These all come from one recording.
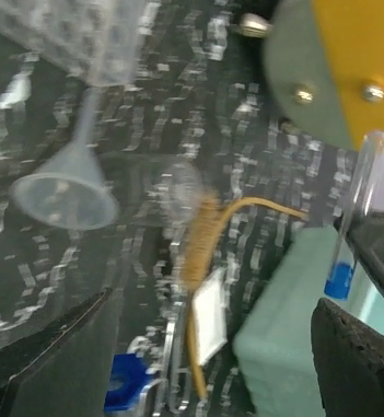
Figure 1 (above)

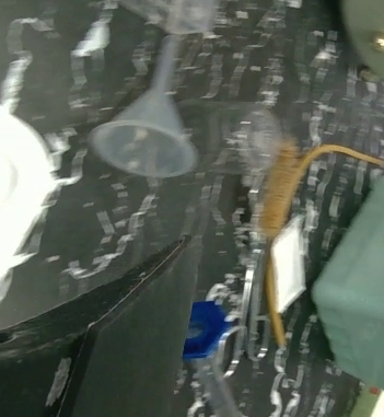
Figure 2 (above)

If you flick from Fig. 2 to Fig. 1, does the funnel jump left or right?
left
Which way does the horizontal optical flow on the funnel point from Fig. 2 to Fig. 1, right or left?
left
